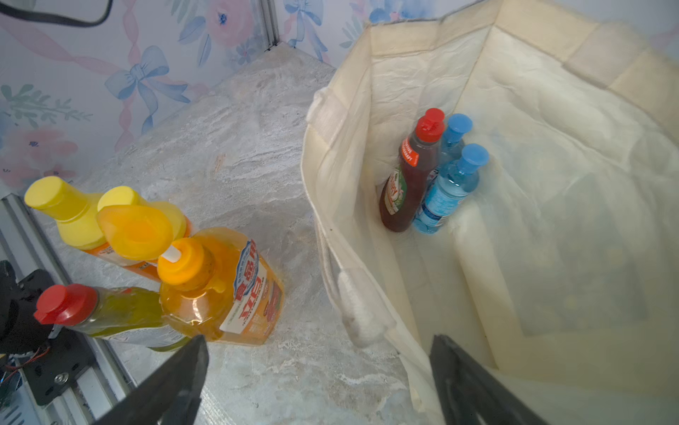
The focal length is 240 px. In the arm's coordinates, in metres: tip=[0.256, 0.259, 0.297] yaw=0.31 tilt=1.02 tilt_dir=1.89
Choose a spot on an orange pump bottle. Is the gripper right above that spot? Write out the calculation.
Orange pump bottle: pixel (220, 287)
Where the gripper would land: (328, 364)
Gap right in the image ≈ -0.087 m
Gap up in the image ≈ 0.047 m
Image right, in the arm's axes = (cos(yaw), sin(yaw)) = (cos(0.31), sin(0.31)) = (0.952, 0.305)
Image up, in the arm's axes = (-sin(yaw), cos(yaw)) = (-0.305, 0.952)
Move = gap right × image right + gap up × image up = -0.087 × (0.952, 0.305) + 0.047 × (-0.305, 0.952) = (-0.097, 0.018) m
Goal = tip + move = (0.256, 0.259) + (-0.097, 0.018) = (0.159, 0.277) m
Length of the move = √((-0.097)² + 0.018²) = 0.099 m
Lined up (within 0.02 m)? 0.099 ≥ 0.02, so no
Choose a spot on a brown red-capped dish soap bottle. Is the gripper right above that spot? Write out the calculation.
Brown red-capped dish soap bottle: pixel (407, 184)
Where the gripper would land: (328, 364)
Gap right in the image ≈ 0.110 m
Gap up in the image ≈ 0.196 m
Image right, in the arm's axes = (cos(yaw), sin(yaw)) = (cos(0.31), sin(0.31)) = (0.952, 0.305)
Image up, in the arm's axes = (-sin(yaw), cos(yaw)) = (-0.305, 0.952)
Move = gap right × image right + gap up × image up = 0.110 × (0.952, 0.305) + 0.196 × (-0.305, 0.952) = (0.045, 0.220) m
Goal = tip + move = (0.256, 0.259) + (0.045, 0.220) = (0.301, 0.479) m
Length of the move = √(0.045² + 0.220²) = 0.225 m
Lined up (within 0.02 m)? 0.225 ≥ 0.02, so no
